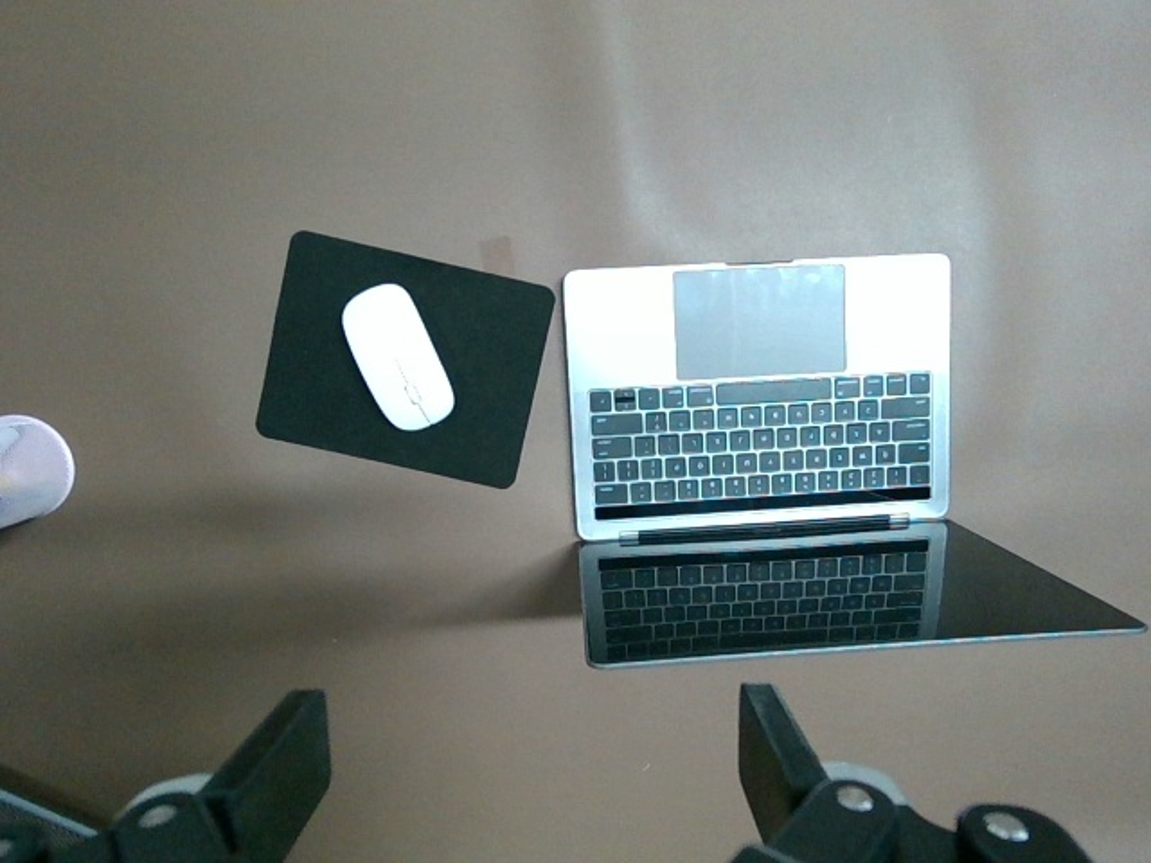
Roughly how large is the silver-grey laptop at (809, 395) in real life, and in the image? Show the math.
True span ≈ 30.2 cm
Edges: (570, 407), (949, 389)
Apparent span = √((949 − 570)² + (407 − 389)²) = 379 px
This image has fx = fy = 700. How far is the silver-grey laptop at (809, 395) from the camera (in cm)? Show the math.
Depth = focal length × true span / apparent span = 700 × 30.2 / 379 = 55.8 cm
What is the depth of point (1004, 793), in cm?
59.8
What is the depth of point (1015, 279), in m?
0.55
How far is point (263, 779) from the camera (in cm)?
11.9
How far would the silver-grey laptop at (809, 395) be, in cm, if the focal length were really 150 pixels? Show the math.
Depth = focal length × true span / apparent span = 150 × 30.2 / 379 = 12.0 cm
